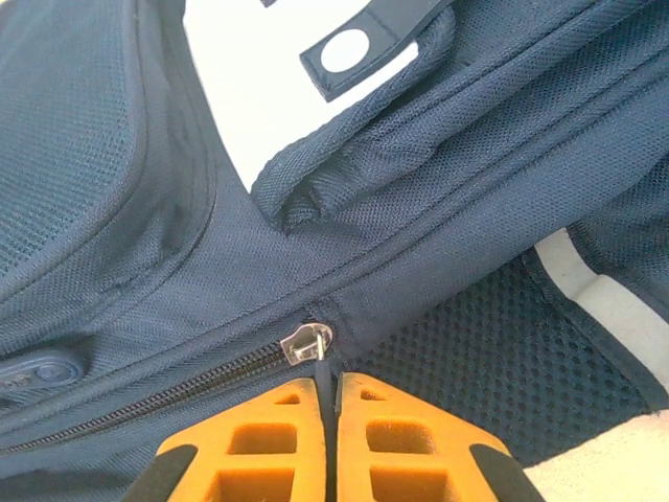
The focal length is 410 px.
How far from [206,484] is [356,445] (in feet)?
0.074

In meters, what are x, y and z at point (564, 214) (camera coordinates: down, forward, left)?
(-0.009, 0.104, -0.059)

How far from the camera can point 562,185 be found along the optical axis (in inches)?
3.96

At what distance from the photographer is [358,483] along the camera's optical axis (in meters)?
0.054

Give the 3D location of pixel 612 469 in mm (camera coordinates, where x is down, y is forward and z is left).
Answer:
(73, 136, -93)

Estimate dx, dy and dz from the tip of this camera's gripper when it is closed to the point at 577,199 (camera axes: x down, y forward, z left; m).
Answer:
(-0.046, 0.008, -0.060)

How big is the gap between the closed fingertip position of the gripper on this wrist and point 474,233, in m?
0.054

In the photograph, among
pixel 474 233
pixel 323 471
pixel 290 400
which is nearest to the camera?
pixel 323 471

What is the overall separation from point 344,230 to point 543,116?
0.054 meters

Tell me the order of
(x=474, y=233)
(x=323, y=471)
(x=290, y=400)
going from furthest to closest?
(x=474, y=233) > (x=290, y=400) > (x=323, y=471)

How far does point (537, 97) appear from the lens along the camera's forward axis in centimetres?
9.6

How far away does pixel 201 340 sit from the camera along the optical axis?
0.120m

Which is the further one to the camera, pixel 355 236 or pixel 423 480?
pixel 355 236

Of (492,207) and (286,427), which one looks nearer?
(286,427)

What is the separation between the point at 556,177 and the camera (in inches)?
3.94

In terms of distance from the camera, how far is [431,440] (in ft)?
0.220

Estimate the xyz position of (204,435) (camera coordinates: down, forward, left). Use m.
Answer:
(0.030, 0.066, 0.021)

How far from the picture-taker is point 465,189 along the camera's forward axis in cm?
10.1

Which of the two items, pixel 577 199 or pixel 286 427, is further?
pixel 577 199

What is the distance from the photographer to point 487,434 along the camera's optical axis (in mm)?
67

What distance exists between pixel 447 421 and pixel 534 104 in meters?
0.074

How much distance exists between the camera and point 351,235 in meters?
0.108

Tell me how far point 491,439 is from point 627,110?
8.1 cm
